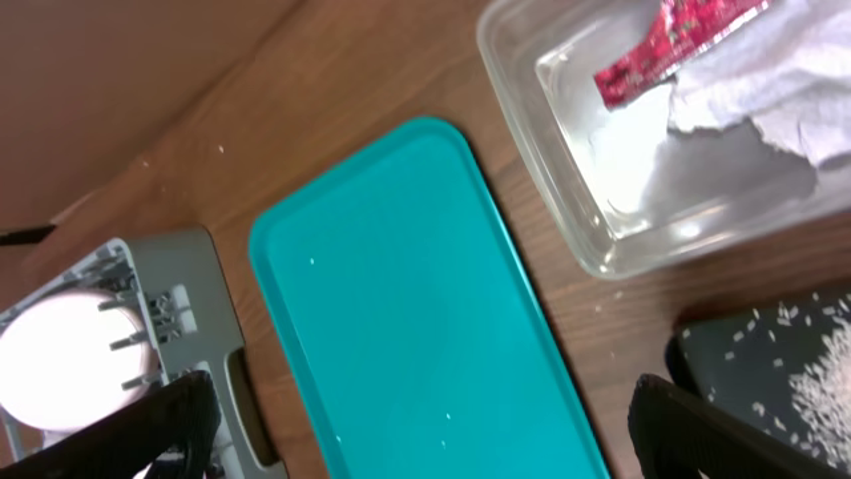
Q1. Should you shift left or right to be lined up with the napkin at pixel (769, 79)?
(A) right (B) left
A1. (A) right

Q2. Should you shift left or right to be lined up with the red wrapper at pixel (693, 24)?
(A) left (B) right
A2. (B) right

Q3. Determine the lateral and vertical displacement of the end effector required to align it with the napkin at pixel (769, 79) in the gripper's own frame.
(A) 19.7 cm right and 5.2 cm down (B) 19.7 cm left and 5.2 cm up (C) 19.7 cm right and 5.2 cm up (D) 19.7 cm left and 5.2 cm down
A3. (C) 19.7 cm right and 5.2 cm up

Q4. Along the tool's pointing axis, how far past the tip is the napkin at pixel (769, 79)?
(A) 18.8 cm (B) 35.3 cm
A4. (A) 18.8 cm

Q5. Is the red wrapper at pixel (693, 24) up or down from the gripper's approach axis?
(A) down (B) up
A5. (B) up

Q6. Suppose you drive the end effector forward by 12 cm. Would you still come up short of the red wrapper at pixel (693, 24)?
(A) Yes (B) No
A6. (A) Yes

